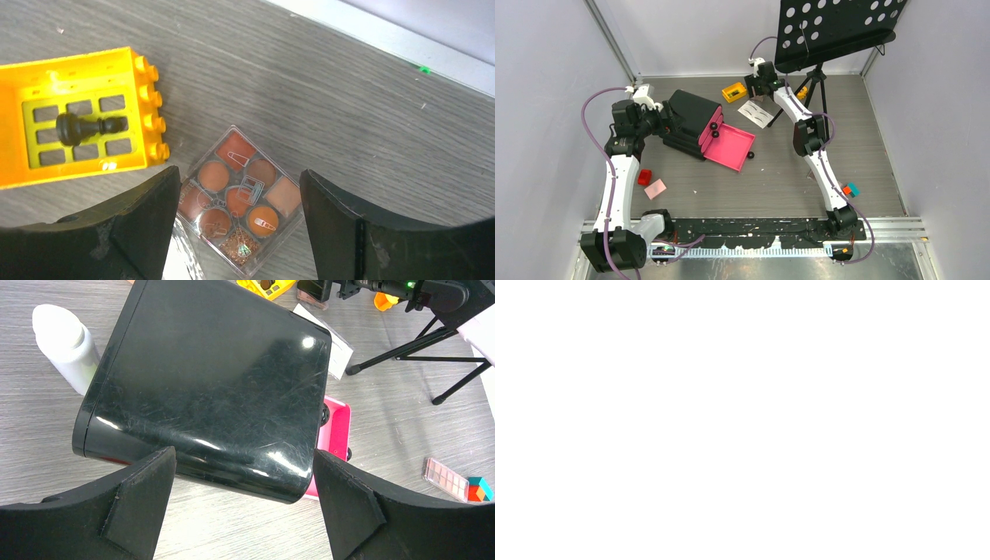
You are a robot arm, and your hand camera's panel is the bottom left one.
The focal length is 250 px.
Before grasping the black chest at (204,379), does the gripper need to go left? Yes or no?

yes

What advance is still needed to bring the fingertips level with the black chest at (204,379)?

0.073 m

